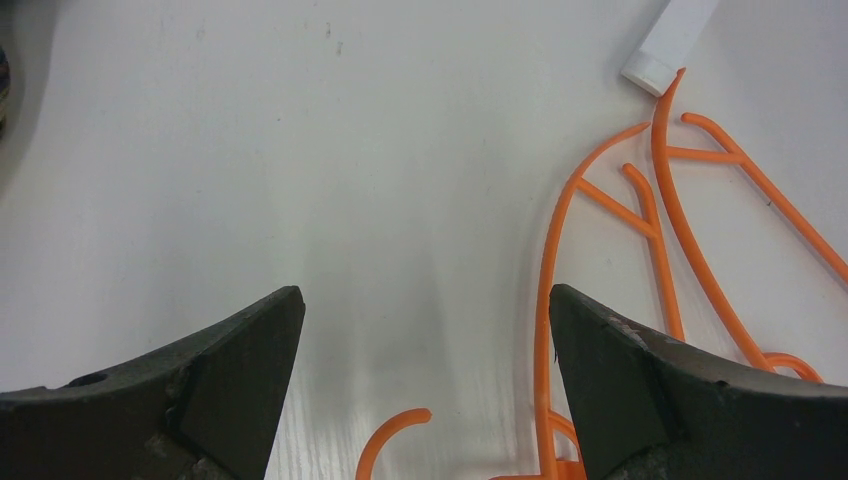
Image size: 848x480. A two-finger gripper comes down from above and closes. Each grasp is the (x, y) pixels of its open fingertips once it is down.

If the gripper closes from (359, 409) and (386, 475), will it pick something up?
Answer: Yes

